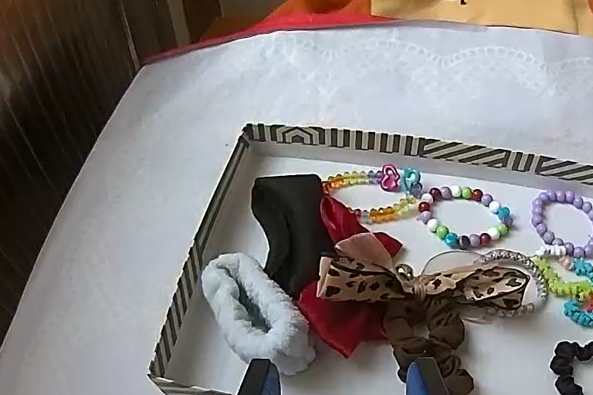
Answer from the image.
Horizontal move in the image needed to bring the white fluffy scrunchie at x=260, y=322 to the striped tray at x=359, y=148: right.
In this shot, the vertical image direction of the striped tray at x=359, y=148 with respect to the black scrunchie at x=565, y=353 is up.
from the camera's view, the white fluffy scrunchie at x=260, y=322 is, relative to the leopard-print bow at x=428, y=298, on the left.
Moving the black scrunchie at x=565, y=353 over to the striped tray at x=359, y=148 requires a horizontal shift in the frame to the left.
